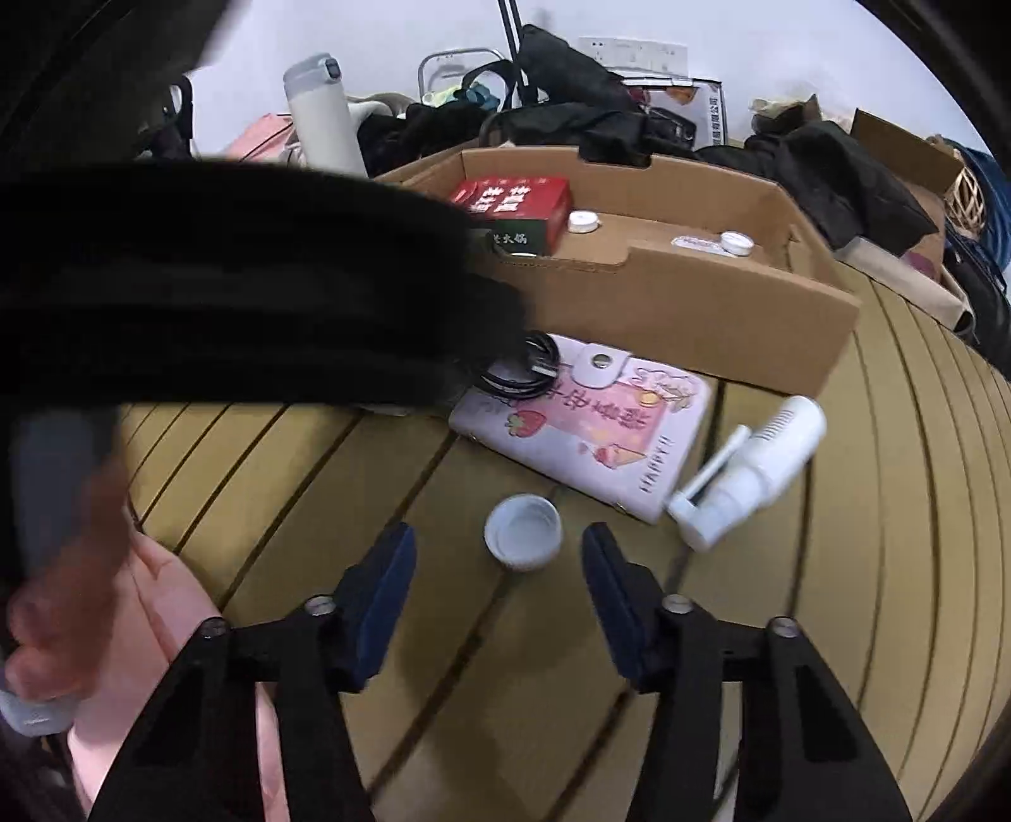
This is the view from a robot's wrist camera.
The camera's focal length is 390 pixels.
Which way should the wrist shift in the image, left or right, to go from hovering above the white cap at pixel 523,530 to hovering above the white spray bottle at pixel 752,462? -> Right
If the image were rotated 180 degrees, which side of the white spray bottle at pixel 752,462 would the white cap at pixel 523,530 be on, right or left? -> Right
